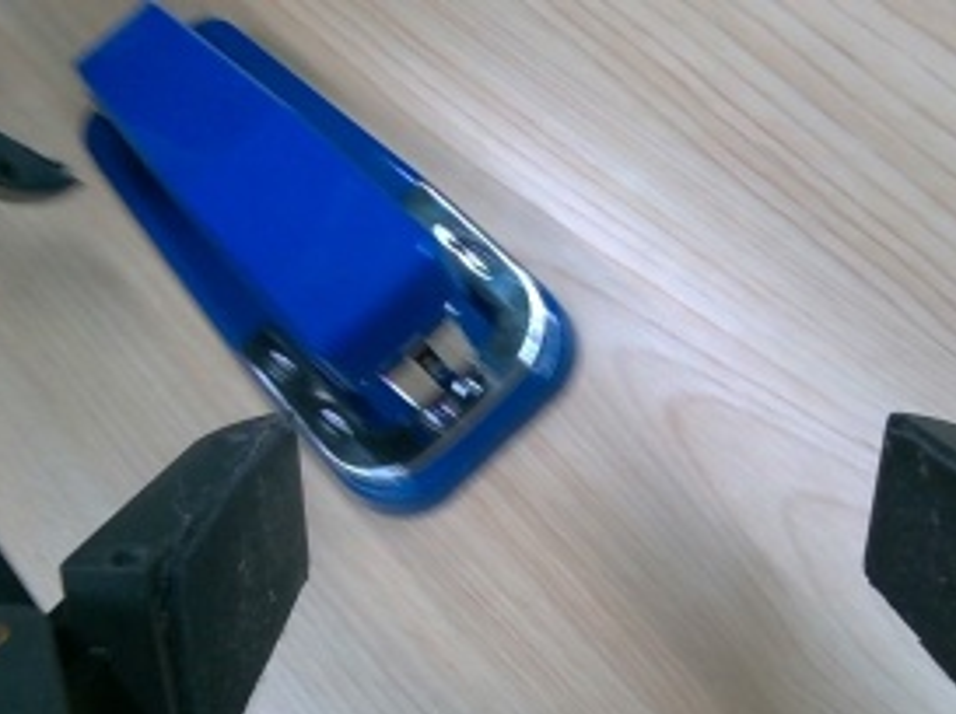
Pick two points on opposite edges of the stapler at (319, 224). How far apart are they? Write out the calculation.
True size ≈ 5.6 cm
Opposite edges: (214, 325), (392, 156)
Size in the image = √((392 - 214)² + (325 - 156)²) = 245 px
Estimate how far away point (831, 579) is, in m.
0.142
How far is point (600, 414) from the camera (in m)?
0.157
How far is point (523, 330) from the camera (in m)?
0.157
